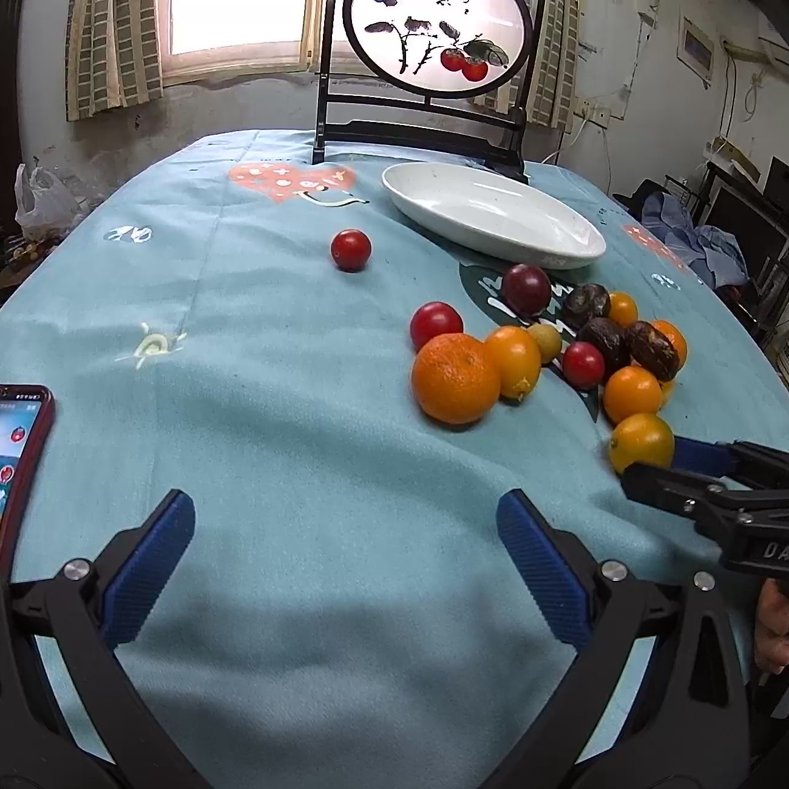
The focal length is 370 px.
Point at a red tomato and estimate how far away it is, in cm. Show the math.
Location: (436, 323)
Opposite edges: (409, 332), (457, 312)
Size in the image = sqrt((457 - 409)**2 + (332 - 312)**2) = 52 px
Actual size ~ 3.0 cm
Depth = focal length * actual size / size in the image = 370 * 3.0 / 52 = 21.3 cm
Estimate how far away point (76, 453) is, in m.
0.148
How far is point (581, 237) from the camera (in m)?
0.345
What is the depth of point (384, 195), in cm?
38.9
